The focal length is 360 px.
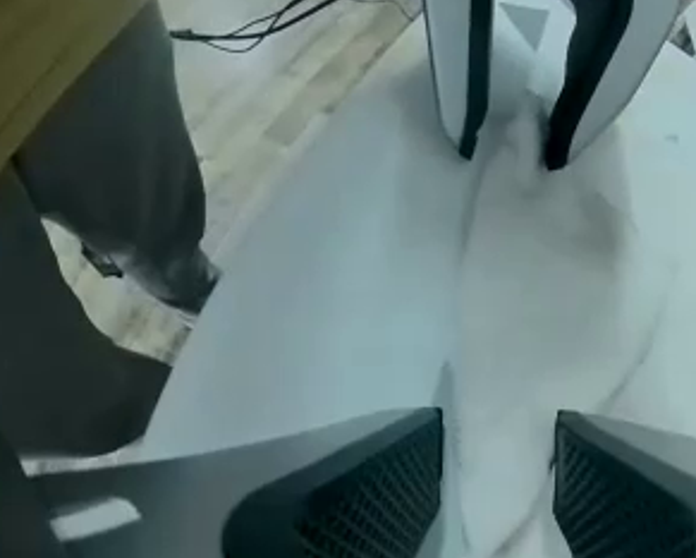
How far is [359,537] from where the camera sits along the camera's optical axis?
0.256ft

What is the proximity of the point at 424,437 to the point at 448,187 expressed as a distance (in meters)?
0.097

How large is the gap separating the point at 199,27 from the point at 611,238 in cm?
155.2

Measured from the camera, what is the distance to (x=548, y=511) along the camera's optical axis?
0.322 feet

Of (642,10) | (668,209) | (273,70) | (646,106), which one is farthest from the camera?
(273,70)

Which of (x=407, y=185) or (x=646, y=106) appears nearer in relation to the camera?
(x=407, y=185)

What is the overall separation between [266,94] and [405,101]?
1103mm

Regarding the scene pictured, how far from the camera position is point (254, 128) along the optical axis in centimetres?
106.2

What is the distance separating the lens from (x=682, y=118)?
179 mm

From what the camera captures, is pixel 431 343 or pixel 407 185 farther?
pixel 407 185

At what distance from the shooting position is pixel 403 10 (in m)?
1.333

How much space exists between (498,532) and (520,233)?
0.369 ft

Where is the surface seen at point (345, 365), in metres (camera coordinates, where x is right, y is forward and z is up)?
(-0.001, 0.119, -0.027)

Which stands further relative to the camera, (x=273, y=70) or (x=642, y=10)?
(x=273, y=70)

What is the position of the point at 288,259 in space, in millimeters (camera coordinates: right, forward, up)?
(-21, 132, 6)

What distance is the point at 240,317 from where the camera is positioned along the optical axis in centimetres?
12.5

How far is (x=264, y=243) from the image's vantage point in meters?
0.134

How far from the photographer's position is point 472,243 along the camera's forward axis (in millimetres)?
135

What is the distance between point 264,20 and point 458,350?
1.531 m

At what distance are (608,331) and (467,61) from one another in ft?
0.409

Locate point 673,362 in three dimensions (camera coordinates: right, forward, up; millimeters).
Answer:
(137, 113, -43)

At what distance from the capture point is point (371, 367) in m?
0.118

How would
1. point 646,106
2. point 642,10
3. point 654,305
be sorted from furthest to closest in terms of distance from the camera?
point 646,106
point 654,305
point 642,10
